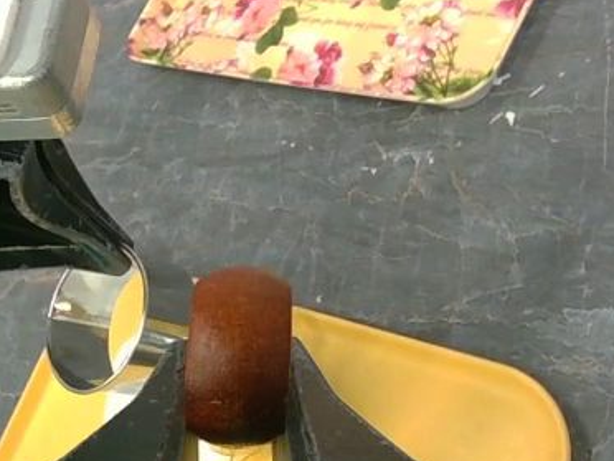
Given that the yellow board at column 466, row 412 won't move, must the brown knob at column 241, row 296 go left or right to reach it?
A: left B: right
B
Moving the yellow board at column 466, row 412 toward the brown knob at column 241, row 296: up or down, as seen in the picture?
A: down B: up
B
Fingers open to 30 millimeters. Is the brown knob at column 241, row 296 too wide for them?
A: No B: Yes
A
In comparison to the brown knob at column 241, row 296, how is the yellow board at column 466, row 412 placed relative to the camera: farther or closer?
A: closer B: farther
B
